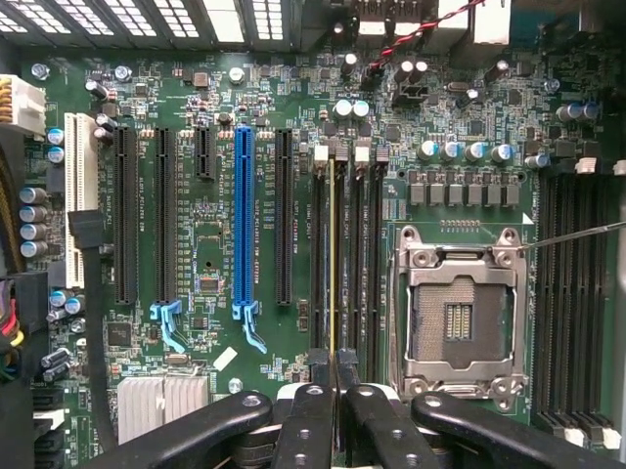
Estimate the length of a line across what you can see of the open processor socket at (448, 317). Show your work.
True span ≈ 6.8 cm
Edge pixels: (406, 318), (526, 317)
Apparent span = √((526 - 406)² + (318 - 317)²) = 120 px
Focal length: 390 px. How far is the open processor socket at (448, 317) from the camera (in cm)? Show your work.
Depth = focal length · true span / apparent span = 390 · 6.8 / 120 = 22.1 cm
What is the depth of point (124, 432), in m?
0.197
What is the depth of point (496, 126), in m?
0.211
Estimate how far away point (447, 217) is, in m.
0.211
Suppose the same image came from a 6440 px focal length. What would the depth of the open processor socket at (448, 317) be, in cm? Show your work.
Depth = focal length · true span / apparent span = 6440 · 6.8 / 120 = 364.9 cm
